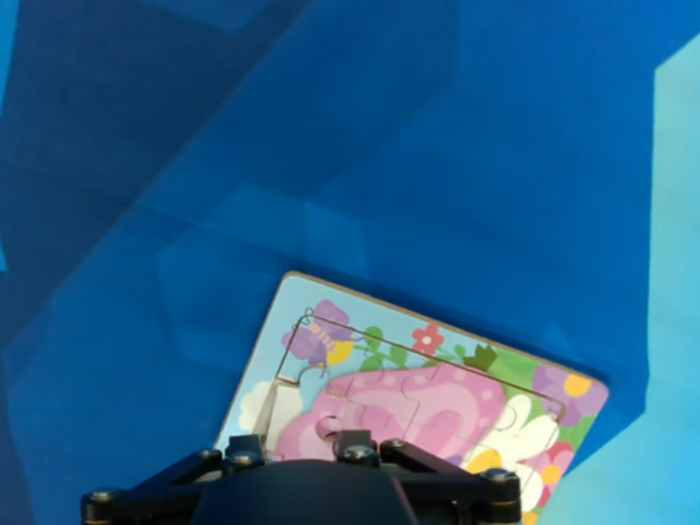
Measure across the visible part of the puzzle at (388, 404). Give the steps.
Actual span: about 14.9 cm
Endpoints: (252, 356), (567, 469)
Apparent span = sqrt((567 - 252)^2 + (469 - 356)^2) = 335 px
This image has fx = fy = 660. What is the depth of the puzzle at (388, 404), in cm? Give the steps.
Distance = focal length * actual span / apparent span = 660 * 14.9 / 335 = 29.4 cm
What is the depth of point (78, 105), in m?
0.237
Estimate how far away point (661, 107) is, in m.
0.248
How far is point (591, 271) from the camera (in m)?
0.268
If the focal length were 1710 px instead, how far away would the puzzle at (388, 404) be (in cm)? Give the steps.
Distance = focal length * actual span / apparent span = 1710 * 14.9 / 335 = 76.1 cm
